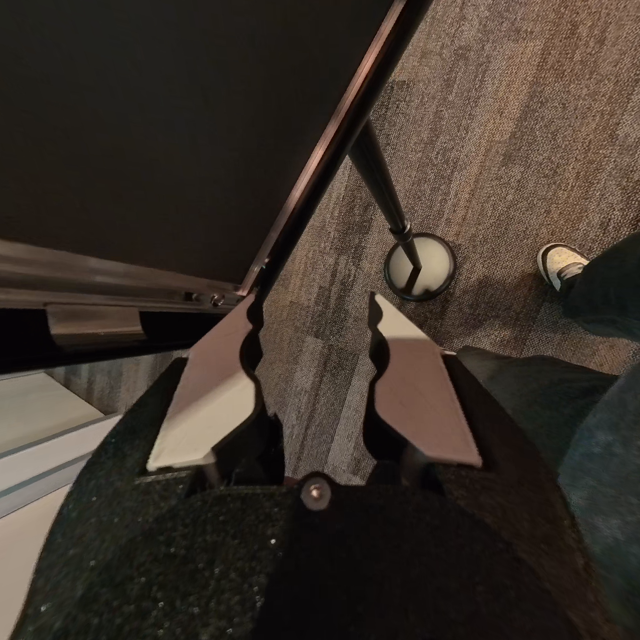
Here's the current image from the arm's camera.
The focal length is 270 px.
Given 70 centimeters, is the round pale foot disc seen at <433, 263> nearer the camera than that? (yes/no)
no
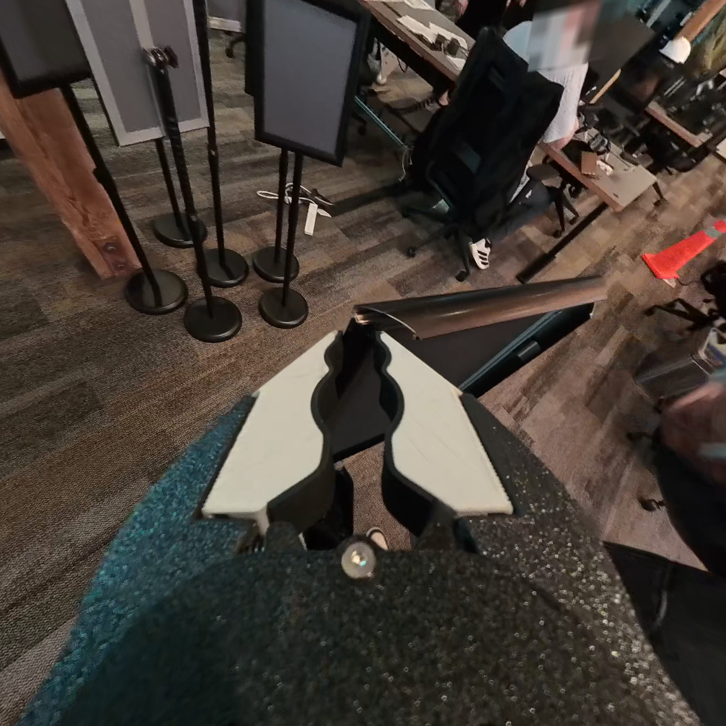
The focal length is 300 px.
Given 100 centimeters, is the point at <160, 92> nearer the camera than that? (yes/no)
yes
